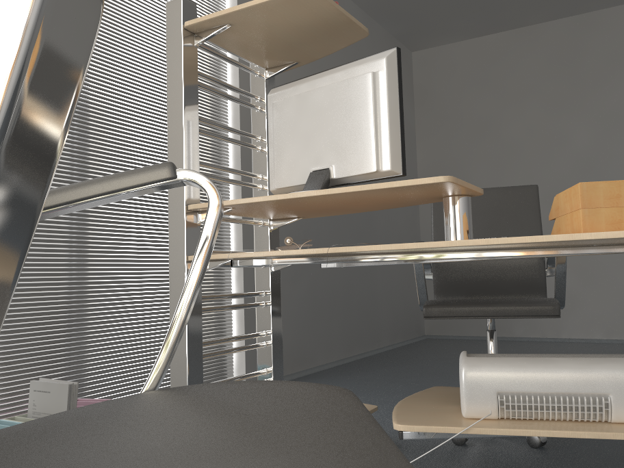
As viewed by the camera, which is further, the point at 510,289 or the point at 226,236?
the point at 226,236

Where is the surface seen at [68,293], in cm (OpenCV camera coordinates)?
(-104, 26, 258)

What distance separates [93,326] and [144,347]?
328 mm

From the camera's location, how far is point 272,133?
2.03 metres

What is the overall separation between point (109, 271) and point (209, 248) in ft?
7.47

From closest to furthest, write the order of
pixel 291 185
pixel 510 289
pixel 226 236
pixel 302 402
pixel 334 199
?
pixel 302 402, pixel 334 199, pixel 291 185, pixel 510 289, pixel 226 236

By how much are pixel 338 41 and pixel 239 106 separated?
1.65 metres

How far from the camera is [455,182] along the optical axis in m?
1.50

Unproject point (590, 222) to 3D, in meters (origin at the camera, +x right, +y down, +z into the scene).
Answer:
(0.62, -0.03, 1.36)

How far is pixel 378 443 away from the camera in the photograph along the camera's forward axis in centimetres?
43

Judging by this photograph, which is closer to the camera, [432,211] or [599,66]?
[432,211]

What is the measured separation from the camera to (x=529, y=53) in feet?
19.1

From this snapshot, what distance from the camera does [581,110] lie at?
5.58 metres

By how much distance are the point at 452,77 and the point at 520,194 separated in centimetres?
370

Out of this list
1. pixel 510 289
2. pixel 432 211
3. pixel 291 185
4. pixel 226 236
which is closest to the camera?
pixel 291 185

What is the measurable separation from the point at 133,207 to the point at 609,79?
4.53 metres

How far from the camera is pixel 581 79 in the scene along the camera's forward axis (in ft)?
18.3

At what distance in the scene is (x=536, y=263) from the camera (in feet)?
8.75

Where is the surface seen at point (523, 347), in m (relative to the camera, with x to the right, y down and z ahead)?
(1.80, 0.97, 5.19)

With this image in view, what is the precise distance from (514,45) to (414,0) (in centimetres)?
130

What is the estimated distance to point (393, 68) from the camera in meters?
1.74

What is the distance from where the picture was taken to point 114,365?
2776 millimetres

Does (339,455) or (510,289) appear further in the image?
(510,289)
